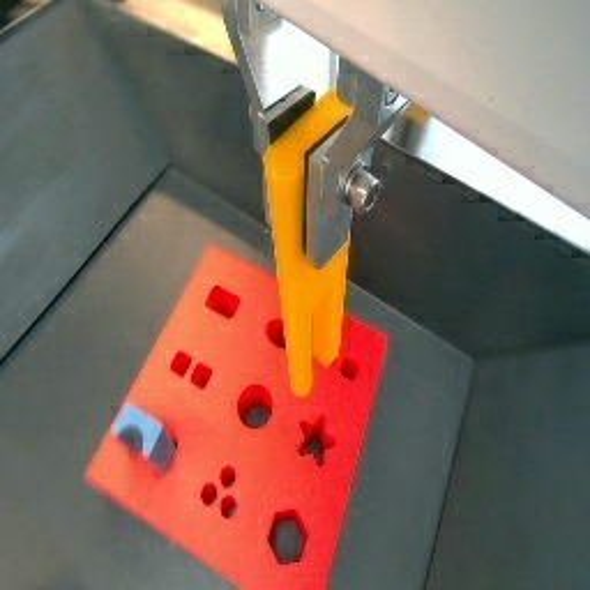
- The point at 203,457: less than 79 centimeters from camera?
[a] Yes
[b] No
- [a]
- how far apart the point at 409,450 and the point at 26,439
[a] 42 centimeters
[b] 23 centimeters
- [a]
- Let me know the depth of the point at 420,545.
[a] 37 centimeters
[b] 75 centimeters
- [a]
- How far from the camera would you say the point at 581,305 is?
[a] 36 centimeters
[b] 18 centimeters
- [a]
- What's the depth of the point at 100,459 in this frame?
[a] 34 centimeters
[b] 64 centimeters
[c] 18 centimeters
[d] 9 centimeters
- [a]
